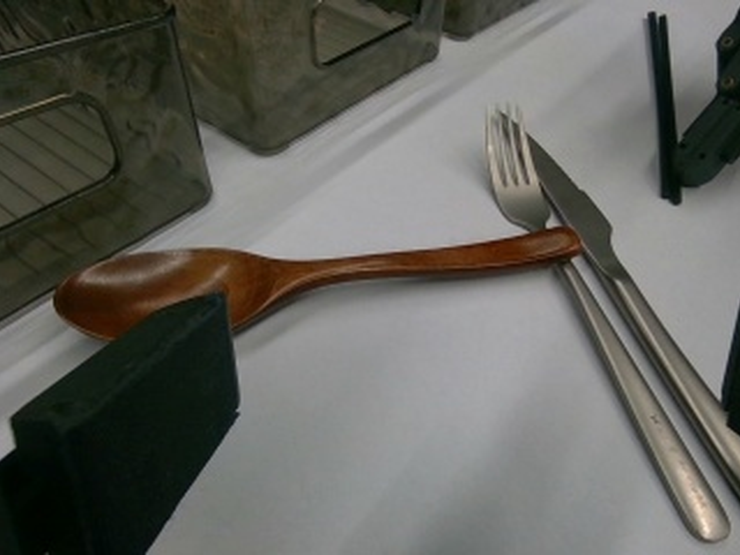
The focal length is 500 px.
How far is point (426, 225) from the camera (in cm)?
21.8
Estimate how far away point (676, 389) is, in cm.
17.2
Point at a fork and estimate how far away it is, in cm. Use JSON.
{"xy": [521, 202], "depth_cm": 22.9}
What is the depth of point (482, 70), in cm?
31.5
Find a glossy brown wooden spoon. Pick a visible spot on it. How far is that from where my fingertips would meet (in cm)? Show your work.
Where the fingertips would meet: at (477, 311), depth ~ 11.4 cm
Glossy brown wooden spoon: at (116, 292), depth ~ 15.9 cm
Ahead = object depth - fingertip depth = 15.9 - 11.4 = 4.5 cm
Right of the fingertips ~ -11.1 cm
Down from the fingertips ~ -0.3 cm
Distance = sqrt(ahead**2 + right**2 + down**2) = sqrt(4.5**2 + (-11.1)**2 + (-0.3)**2) = 12.0 cm
